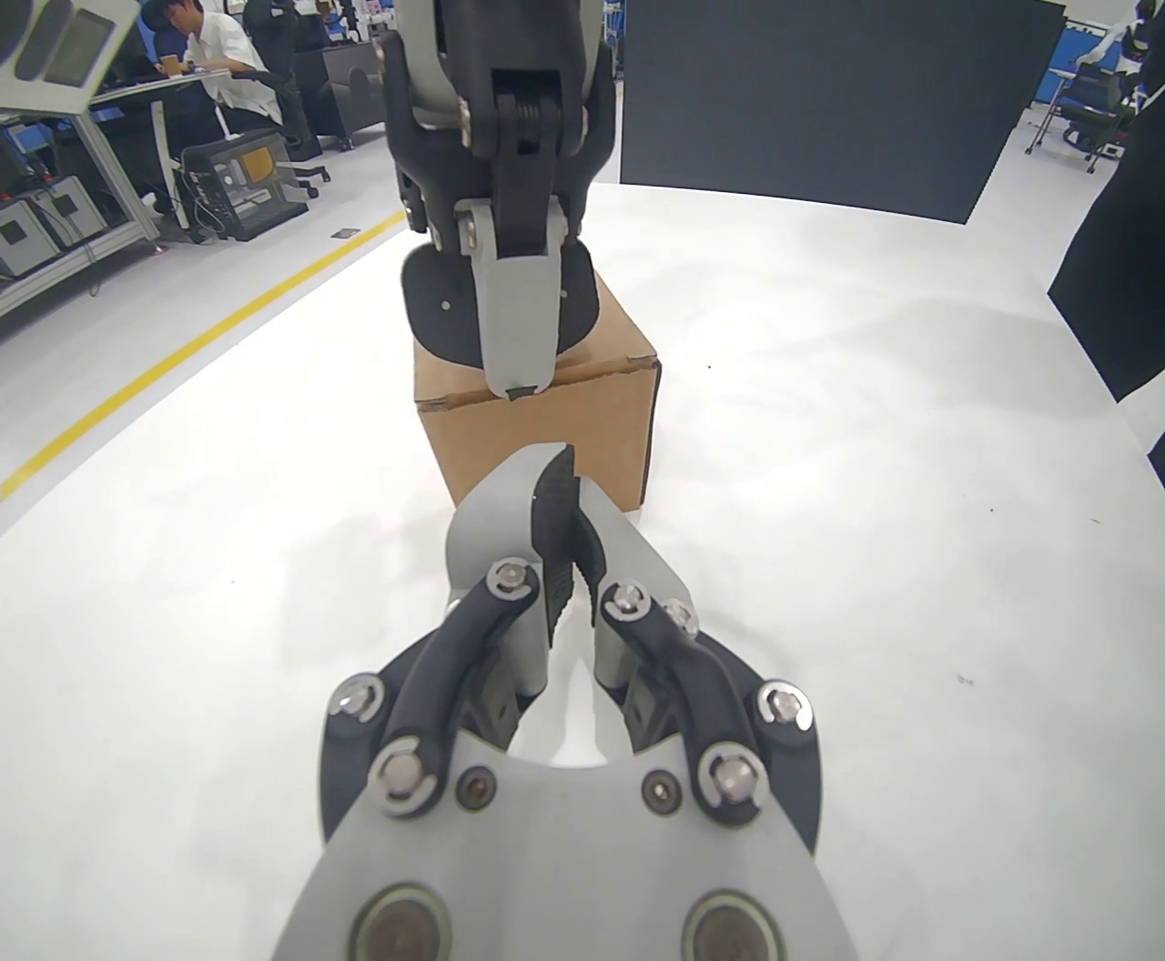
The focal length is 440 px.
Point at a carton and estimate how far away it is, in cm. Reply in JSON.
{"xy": [605, 436], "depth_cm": 17.2}
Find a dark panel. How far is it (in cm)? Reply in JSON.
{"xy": [818, 101], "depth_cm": 76.0}
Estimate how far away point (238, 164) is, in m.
2.08
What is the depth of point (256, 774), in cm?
14.5
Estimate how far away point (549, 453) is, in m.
0.11
